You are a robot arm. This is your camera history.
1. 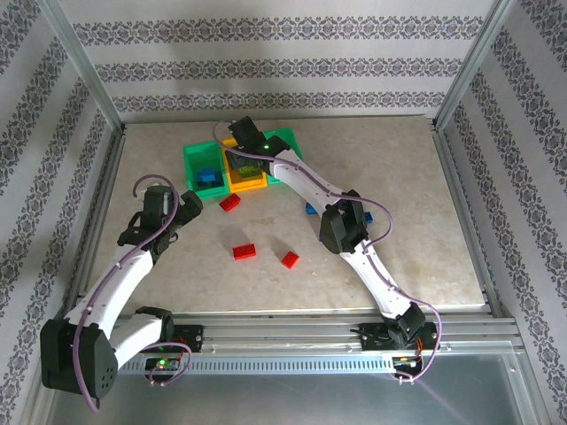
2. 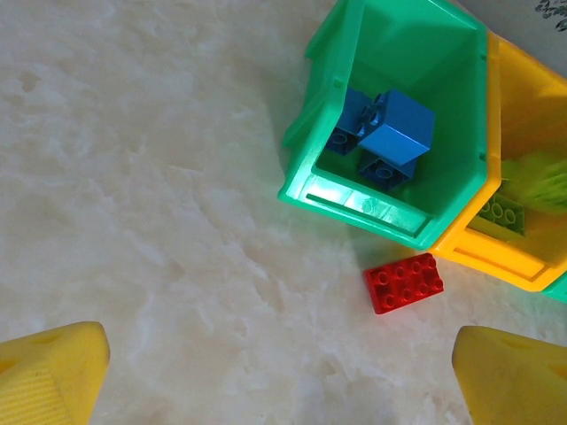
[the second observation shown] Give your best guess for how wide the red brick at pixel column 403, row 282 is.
3.0 centimeters.
